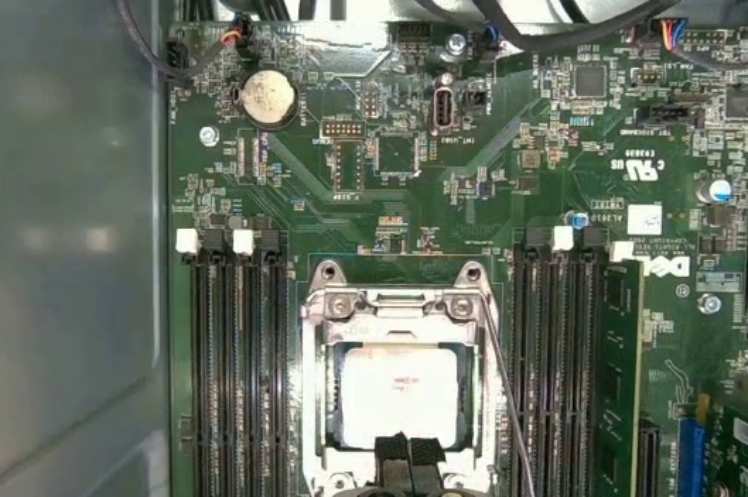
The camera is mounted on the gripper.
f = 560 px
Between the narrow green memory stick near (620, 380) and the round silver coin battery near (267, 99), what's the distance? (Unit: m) 0.165
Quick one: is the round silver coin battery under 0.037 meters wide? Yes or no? yes
